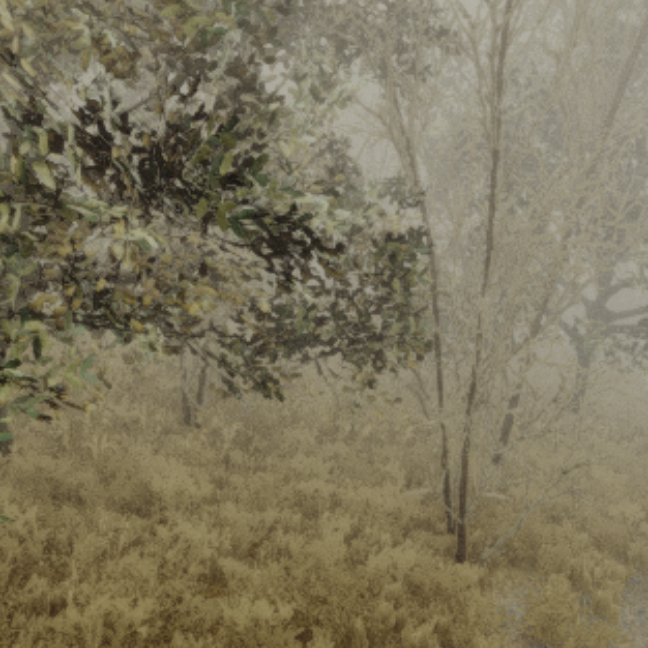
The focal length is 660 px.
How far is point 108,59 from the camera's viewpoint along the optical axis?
4281 mm

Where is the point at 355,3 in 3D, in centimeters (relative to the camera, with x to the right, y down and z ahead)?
(51, -409, 939)

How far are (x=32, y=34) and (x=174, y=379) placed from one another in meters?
7.75

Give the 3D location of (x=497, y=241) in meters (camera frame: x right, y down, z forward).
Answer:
(2.12, -0.94, 7.90)

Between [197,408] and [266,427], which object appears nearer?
[197,408]

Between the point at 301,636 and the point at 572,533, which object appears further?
the point at 572,533

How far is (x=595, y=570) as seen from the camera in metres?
7.27

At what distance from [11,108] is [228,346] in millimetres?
3183

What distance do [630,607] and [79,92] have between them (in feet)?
25.0

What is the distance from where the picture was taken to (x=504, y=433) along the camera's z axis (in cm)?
1179

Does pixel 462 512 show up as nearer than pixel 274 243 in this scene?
No

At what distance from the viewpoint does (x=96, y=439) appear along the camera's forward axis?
8.28 meters

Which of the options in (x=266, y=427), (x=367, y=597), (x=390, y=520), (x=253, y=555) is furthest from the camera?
(x=266, y=427)

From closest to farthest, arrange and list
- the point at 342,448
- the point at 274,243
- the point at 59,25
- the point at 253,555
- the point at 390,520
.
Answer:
the point at 59,25 → the point at 274,243 → the point at 253,555 → the point at 390,520 → the point at 342,448

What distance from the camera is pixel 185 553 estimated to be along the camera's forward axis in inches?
268

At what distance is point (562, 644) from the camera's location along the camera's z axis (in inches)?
210

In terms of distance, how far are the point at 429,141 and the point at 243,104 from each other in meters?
15.5

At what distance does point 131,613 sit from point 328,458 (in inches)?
217

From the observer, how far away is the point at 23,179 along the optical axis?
4328 millimetres

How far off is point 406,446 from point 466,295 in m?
2.89

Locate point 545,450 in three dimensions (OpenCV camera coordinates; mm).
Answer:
(4647, 2656, 13033)

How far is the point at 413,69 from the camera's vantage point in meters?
9.88

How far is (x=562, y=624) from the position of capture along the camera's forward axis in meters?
5.32
